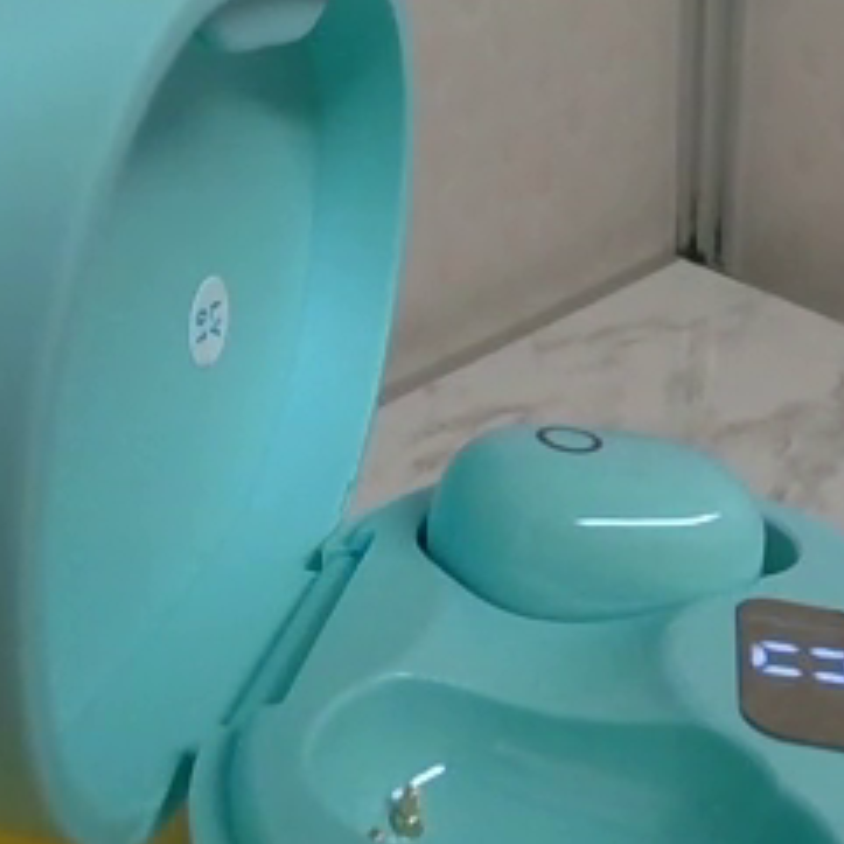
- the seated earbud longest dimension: 2.1 cm.
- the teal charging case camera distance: 6.8 cm.
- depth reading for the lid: 5.1 cm.
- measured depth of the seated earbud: 7.9 cm.
